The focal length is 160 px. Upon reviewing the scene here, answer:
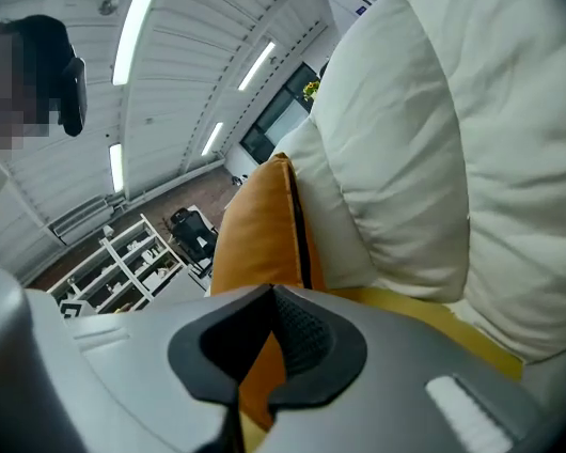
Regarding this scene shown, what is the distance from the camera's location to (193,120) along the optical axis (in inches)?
117.29

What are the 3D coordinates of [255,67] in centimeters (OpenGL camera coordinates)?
(-51.5, 314.6, -233.7)

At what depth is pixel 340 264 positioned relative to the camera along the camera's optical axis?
23.3 centimetres

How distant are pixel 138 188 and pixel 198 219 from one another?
2.683 metres

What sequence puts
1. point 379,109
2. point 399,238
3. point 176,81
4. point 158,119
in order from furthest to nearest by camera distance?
1. point 158,119
2. point 176,81
3. point 399,238
4. point 379,109

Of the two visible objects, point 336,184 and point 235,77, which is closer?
point 336,184

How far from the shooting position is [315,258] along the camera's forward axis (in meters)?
0.204

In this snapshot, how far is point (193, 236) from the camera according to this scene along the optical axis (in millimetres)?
2263

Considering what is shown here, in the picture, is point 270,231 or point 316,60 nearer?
point 270,231

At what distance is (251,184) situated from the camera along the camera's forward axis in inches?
9.22

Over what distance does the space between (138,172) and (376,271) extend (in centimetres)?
459.4

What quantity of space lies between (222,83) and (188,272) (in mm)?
3743

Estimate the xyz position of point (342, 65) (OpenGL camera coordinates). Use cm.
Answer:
(8.3, 20.9, -14.9)

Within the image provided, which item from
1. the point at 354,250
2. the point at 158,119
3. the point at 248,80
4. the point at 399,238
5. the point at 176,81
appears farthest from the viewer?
the point at 248,80

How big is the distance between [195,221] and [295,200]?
247.5cm

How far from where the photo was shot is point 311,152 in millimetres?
260

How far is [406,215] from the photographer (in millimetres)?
139

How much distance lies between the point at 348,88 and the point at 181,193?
5033 mm

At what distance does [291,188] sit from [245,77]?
12.329 ft

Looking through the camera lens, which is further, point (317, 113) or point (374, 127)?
point (317, 113)

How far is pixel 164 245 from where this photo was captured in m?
3.111

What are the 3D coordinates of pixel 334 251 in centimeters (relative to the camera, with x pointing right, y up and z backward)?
(7.5, -3.7, -23.2)

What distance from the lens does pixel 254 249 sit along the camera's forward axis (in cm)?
18.5
